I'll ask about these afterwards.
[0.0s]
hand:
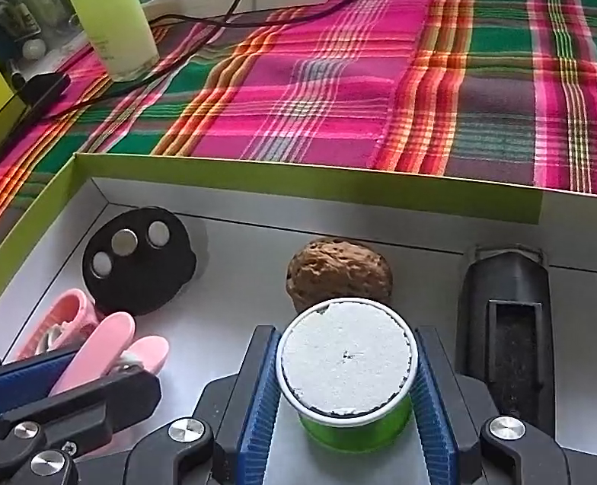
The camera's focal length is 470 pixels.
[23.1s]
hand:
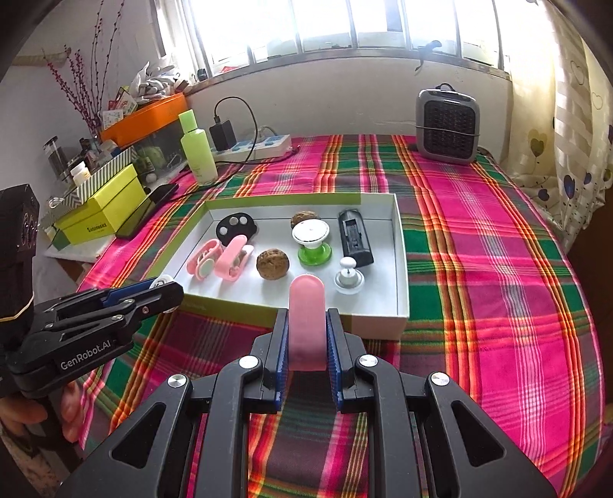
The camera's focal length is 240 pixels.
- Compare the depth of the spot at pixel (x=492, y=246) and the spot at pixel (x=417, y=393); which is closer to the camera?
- the spot at pixel (x=417, y=393)
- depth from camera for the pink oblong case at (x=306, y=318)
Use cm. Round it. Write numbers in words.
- eleven centimetres
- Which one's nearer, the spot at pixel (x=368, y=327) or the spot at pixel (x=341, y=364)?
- the spot at pixel (x=341, y=364)
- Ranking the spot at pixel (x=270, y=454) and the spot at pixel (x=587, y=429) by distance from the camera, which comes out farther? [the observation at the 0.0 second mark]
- the spot at pixel (x=270, y=454)
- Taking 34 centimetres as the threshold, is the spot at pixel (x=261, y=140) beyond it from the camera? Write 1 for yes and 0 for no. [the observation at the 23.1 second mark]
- 1
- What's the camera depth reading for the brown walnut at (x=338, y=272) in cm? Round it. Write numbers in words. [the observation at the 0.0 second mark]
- thirteen centimetres
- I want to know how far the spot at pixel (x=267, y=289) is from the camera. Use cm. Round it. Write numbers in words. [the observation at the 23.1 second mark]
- twenty-one centimetres
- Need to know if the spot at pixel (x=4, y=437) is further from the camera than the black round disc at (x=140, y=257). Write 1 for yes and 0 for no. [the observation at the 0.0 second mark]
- 0
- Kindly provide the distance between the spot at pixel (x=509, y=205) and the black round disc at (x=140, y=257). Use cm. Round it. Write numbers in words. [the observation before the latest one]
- thirteen centimetres
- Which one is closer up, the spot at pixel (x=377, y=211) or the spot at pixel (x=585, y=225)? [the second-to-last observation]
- the spot at pixel (x=585, y=225)
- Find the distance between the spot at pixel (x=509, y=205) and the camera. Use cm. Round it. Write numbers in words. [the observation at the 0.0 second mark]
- thirteen centimetres
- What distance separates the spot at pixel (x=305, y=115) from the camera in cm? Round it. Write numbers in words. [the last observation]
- fifty-five centimetres
